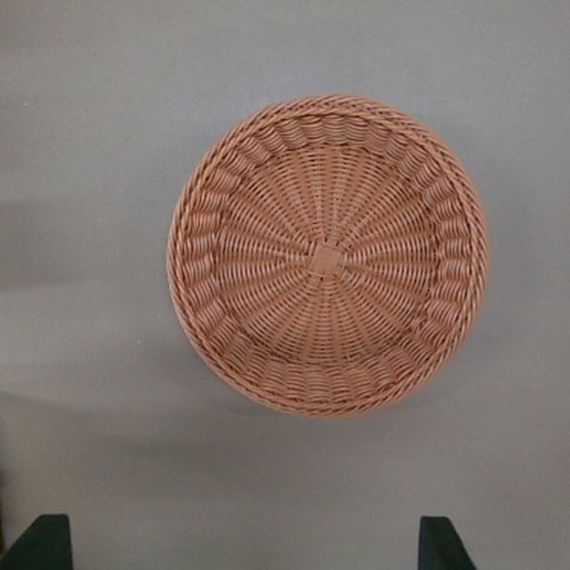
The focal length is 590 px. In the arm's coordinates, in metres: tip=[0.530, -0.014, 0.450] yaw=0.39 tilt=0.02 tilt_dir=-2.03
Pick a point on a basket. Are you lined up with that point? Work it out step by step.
Basket: pixel (328, 253)
Spot straight below the gripper: (287, 308)
Error right in the picture ~ 0.041 m
Error up in the picture ~ 0.053 m
Picture right, in the arm's axes = (cos(yaw), sin(yaw)) = (cos(0.39), sin(0.39)) = (0.925, 0.380)
Picture up, in the arm's axes = (-sin(yaw), cos(yaw)) = (-0.380, 0.925)
Move = error right * picture right + error up * picture up = 0.041 * (0.925, 0.380) + 0.053 * (-0.380, 0.925) = (0.018, 0.065) m
Target = tip + move = (0.530, -0.014) + (0.018, 0.065) = (0.548, 0.051) m
Length of the move = sqrt(0.018**2 + 0.065**2) = 0.067 m
Lined up (within 0.02 m)? 0.067 >= 0.02, so no
